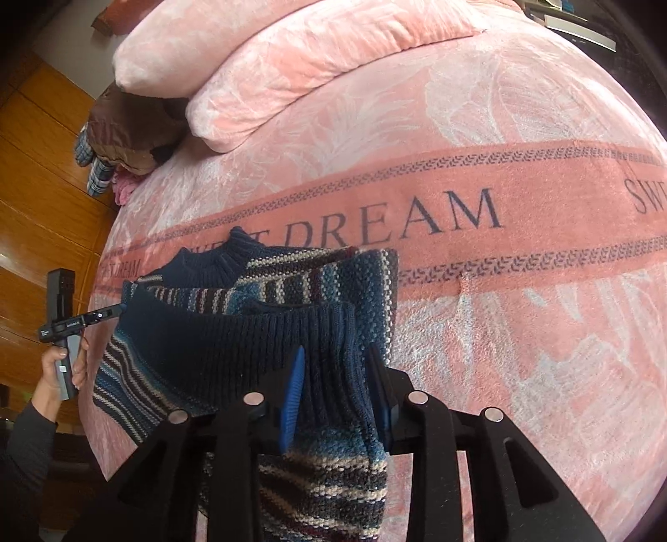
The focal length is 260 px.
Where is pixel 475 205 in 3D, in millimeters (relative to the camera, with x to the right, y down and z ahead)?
(115, -63, 178)

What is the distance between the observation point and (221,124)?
0.325 m

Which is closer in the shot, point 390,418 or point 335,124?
point 390,418

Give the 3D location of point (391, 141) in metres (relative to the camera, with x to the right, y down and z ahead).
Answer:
(0.061, -0.150, 0.236)

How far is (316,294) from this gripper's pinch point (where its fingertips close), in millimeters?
66

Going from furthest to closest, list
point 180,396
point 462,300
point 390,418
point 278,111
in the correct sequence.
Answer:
point 278,111
point 180,396
point 462,300
point 390,418

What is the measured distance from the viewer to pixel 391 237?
0.662 ft

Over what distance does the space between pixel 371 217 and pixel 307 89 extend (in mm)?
295

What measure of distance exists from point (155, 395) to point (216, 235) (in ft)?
0.707

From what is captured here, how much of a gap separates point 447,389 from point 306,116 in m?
0.382

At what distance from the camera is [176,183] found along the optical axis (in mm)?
457

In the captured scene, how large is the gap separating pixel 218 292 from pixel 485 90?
389mm

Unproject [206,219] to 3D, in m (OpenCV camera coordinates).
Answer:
(-0.186, -0.094, 0.337)

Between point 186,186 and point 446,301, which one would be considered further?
point 186,186

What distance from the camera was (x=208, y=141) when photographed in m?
0.353

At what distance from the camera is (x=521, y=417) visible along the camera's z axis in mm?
117

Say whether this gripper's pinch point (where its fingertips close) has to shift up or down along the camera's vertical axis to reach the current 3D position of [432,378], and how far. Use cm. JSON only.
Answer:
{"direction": "down", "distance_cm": 2.7}

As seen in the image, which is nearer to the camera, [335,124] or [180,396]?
[180,396]

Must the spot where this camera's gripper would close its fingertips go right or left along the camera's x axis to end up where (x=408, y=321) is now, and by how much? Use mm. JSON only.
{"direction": "right", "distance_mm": 52}

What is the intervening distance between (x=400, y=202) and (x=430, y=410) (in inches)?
7.08

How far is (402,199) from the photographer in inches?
8.19

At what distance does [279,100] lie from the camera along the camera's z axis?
0.327 m

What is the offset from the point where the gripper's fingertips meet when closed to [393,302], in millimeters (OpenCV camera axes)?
(38, -24, 33)

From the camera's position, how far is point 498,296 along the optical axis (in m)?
0.151

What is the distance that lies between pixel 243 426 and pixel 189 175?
0.528 m

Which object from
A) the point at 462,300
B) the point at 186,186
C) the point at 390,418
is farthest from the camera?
the point at 186,186

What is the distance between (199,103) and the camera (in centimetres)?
30.4
